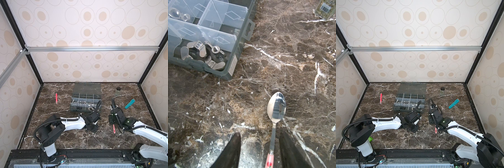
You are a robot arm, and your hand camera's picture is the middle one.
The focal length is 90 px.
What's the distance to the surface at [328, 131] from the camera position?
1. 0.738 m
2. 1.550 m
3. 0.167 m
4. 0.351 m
3
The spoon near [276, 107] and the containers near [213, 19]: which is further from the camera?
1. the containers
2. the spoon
1
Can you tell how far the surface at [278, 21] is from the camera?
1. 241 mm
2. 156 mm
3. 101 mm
1
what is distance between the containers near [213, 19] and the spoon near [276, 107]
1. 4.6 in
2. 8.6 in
2
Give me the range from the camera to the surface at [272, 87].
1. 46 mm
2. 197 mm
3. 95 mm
2
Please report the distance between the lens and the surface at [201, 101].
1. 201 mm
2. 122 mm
1
